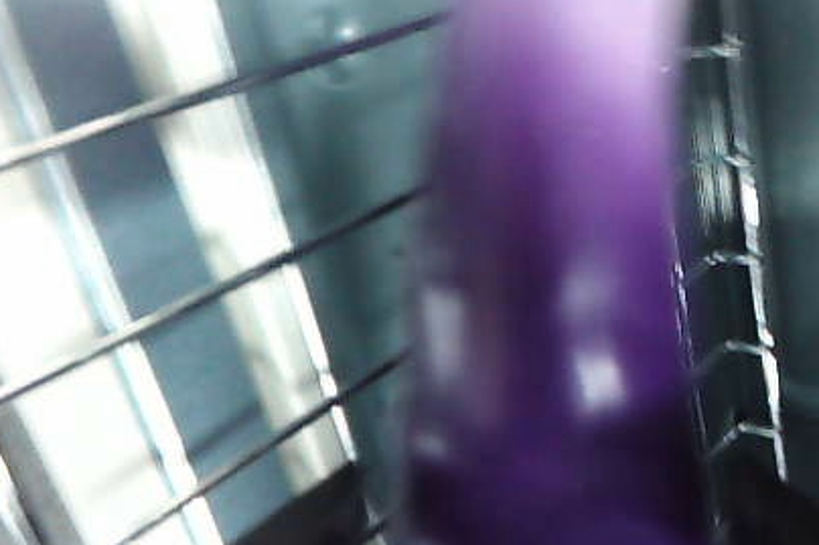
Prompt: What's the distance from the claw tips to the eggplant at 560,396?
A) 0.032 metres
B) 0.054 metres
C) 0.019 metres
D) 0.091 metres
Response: C)

